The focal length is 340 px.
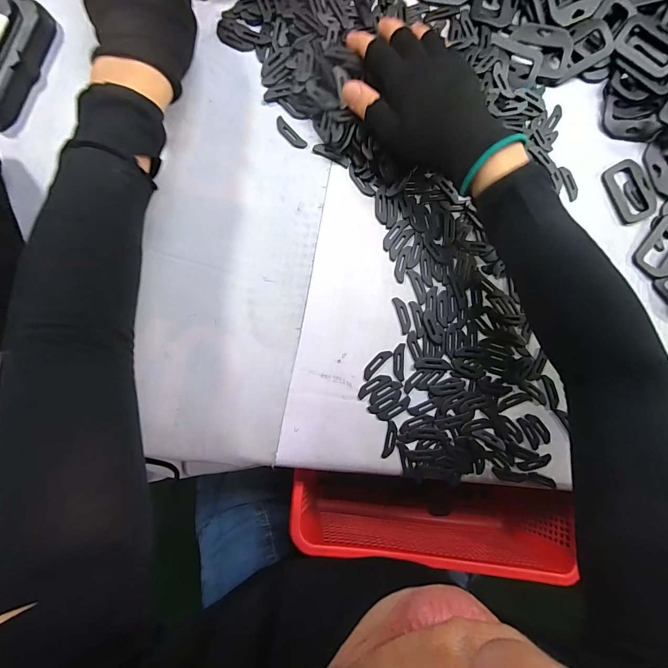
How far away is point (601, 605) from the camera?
0.197m

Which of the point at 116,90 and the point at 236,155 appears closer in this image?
the point at 116,90

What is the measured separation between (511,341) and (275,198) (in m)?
0.264

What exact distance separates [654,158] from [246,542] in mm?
628

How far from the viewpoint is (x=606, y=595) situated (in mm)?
198

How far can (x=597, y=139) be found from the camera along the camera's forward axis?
1.134 ft

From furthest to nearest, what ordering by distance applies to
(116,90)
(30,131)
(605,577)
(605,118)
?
(605,118) → (30,131) → (116,90) → (605,577)

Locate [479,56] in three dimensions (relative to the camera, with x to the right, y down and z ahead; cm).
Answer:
(13.7, -26.1, 32.0)

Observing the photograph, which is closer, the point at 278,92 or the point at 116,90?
the point at 116,90

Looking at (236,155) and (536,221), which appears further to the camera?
(236,155)

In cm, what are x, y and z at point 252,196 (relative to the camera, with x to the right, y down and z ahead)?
(-7.6, -12.8, 31.4)

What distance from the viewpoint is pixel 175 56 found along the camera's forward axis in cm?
25.4

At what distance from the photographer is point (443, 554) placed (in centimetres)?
39.2

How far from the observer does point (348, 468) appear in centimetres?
32.2

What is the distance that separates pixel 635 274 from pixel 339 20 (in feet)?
1.244

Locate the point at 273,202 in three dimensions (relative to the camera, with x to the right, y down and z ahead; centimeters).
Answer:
(-5.6, -12.2, 31.5)

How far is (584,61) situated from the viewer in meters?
0.331

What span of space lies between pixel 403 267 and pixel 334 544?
30.9 cm

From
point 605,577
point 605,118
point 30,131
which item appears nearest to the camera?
point 605,577

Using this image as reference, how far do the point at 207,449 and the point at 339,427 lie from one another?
12.0 centimetres

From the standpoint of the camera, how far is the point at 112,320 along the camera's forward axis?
239 millimetres

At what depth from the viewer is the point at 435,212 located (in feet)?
1.075

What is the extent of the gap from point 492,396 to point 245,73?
383 millimetres
